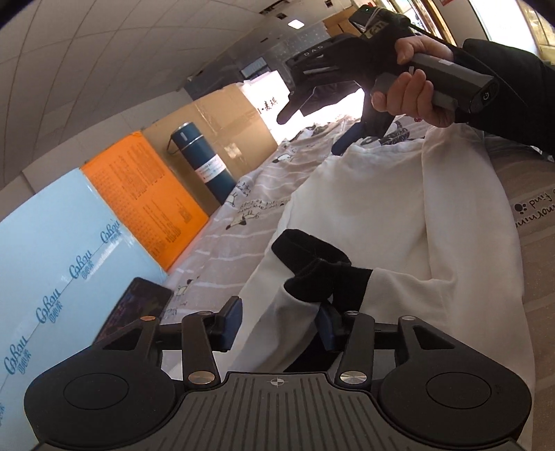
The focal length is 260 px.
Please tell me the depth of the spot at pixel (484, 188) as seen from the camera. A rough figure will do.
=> 15 cm.
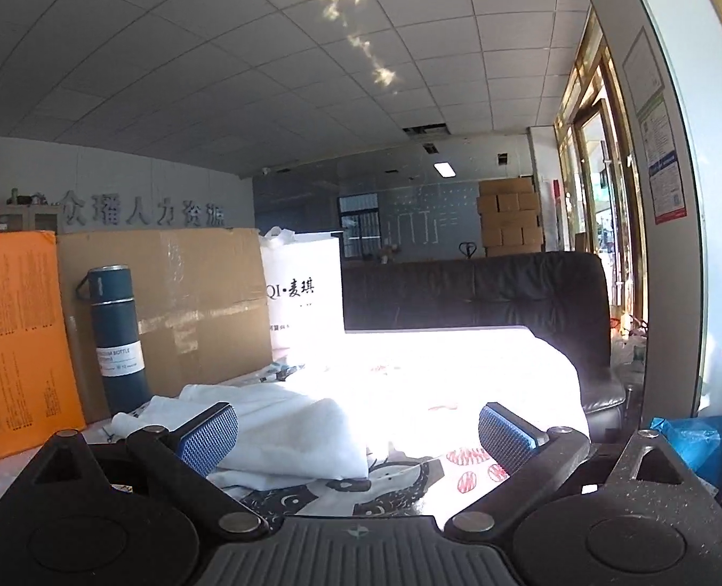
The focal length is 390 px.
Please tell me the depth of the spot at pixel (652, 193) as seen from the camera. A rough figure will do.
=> 108 cm.
